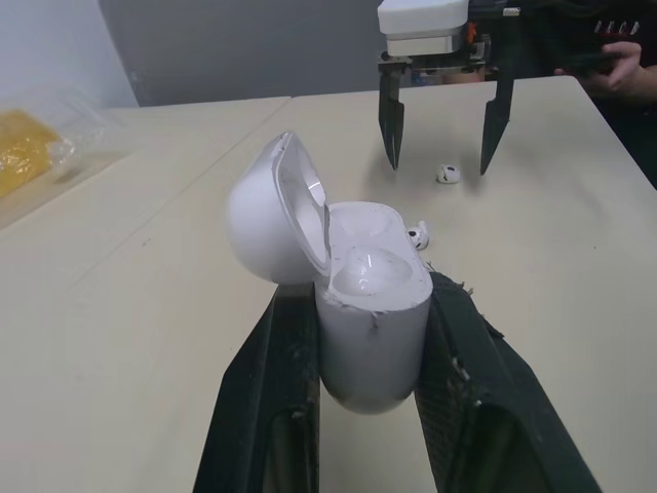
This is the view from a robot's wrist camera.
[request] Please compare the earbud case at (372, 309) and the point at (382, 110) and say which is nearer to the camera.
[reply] Should be the earbud case at (372, 309).
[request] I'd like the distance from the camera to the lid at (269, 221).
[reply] Looks like 6.6 cm.
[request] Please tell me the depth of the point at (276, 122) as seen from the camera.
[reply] 55.4 cm.
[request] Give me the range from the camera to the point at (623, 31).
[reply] About 83.6 cm.
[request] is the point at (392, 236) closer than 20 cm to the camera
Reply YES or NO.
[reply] YES
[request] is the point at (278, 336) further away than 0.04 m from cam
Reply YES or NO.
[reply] YES
